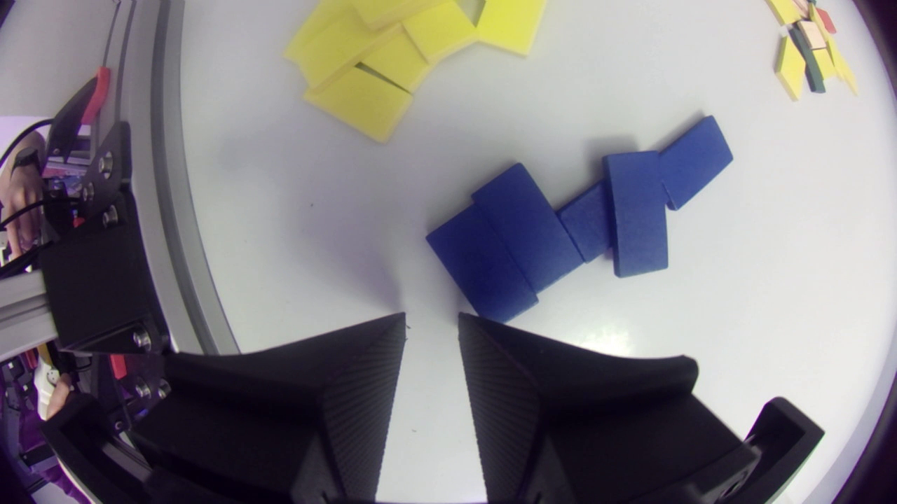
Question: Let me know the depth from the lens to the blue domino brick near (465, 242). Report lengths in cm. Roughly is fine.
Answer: It's 11 cm away.

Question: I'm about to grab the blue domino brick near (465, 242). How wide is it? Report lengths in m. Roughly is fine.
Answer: Close to 0.02 m.

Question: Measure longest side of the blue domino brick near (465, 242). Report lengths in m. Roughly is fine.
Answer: I'd guess 0.04 m.

